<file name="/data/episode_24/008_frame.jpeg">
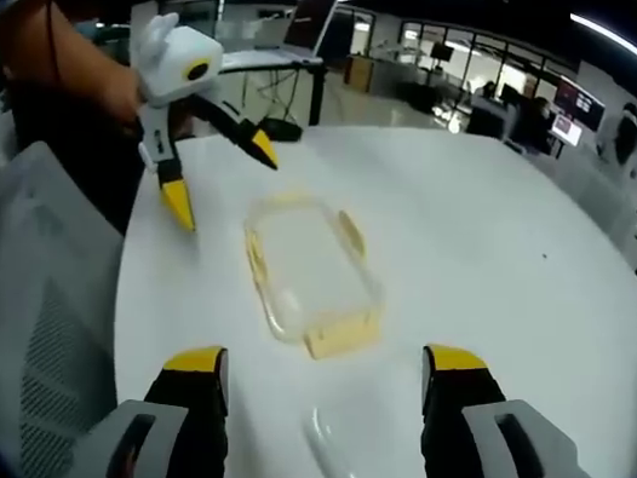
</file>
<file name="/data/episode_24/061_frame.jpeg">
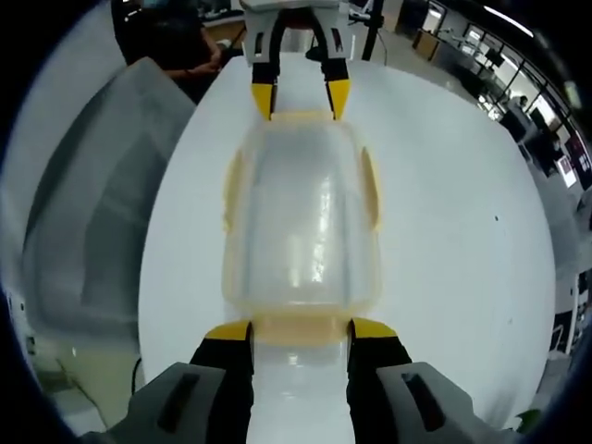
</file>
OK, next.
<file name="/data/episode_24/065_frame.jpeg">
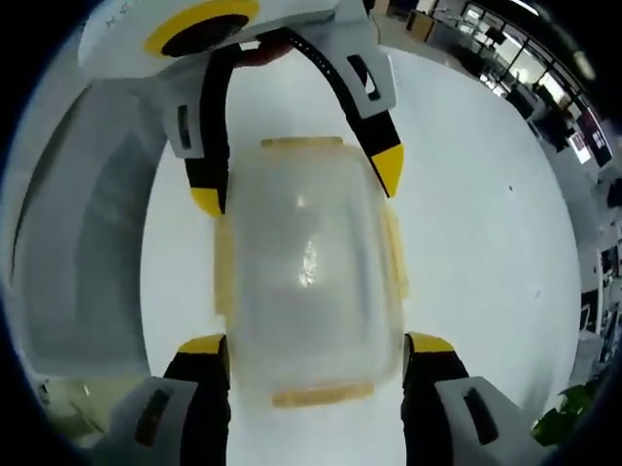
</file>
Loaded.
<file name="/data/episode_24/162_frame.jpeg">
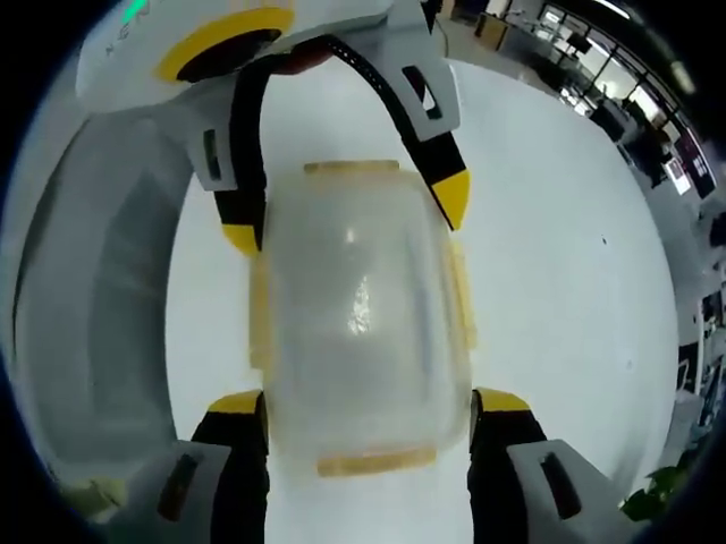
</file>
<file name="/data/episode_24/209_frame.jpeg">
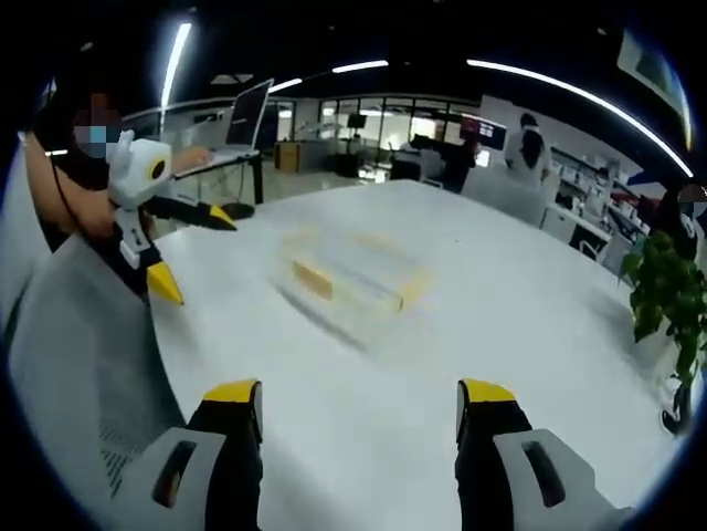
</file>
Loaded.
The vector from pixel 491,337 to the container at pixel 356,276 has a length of 223 millimetres.
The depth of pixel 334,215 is 589 millimetres.
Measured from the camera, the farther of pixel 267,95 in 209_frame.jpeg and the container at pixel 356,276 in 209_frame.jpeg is pixel 267,95 in 209_frame.jpeg.
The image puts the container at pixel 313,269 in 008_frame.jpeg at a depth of 256 millimetres.
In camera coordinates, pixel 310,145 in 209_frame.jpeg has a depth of 4404 millimetres.
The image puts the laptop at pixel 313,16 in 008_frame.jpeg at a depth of 476 millimetres.
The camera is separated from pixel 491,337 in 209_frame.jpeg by 274 millimetres.
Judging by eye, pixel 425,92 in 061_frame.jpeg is 363 millimetres from the camera.
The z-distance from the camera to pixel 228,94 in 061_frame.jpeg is 300 millimetres.
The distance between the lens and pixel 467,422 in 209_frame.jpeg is 72 millimetres.
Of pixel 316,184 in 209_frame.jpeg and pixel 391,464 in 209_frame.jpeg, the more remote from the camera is pixel 316,184 in 209_frame.jpeg.
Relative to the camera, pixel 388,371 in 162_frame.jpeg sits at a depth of 147 millimetres.
